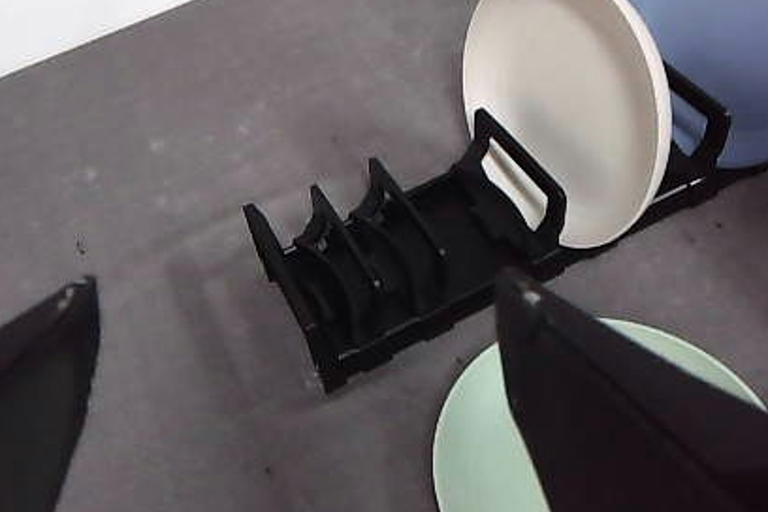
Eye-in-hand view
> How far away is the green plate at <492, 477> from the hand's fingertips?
roughly 44.5 cm
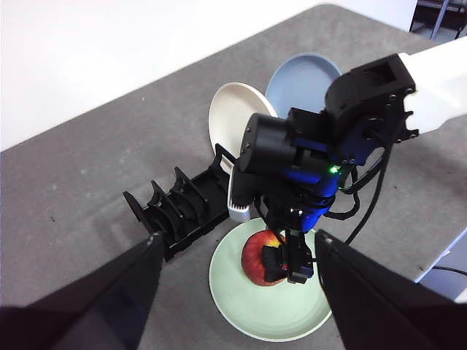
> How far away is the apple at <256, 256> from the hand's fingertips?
roughly 37.8 cm
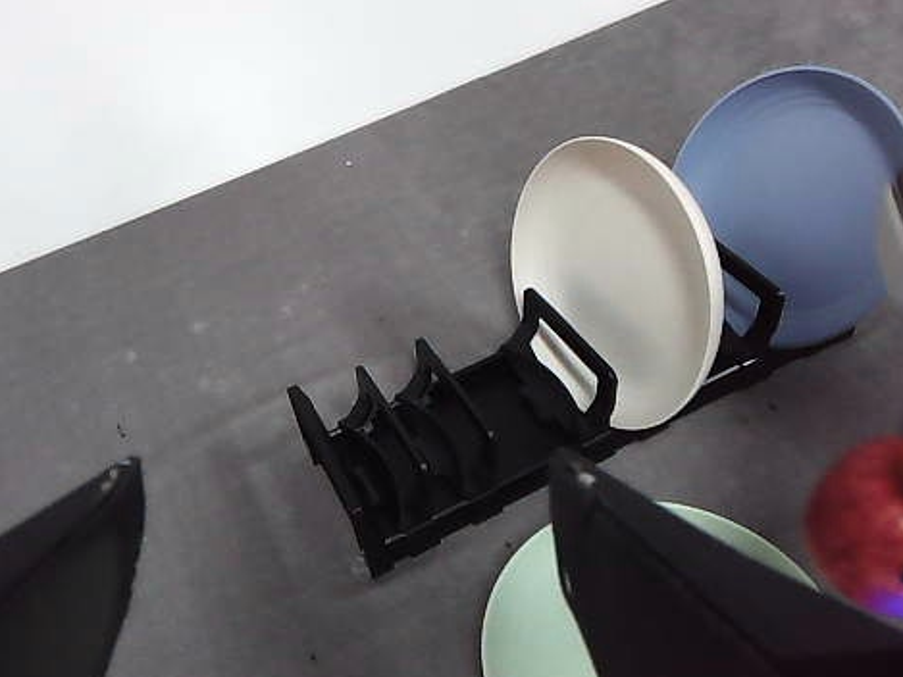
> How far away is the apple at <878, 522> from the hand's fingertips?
roughly 31.1 cm
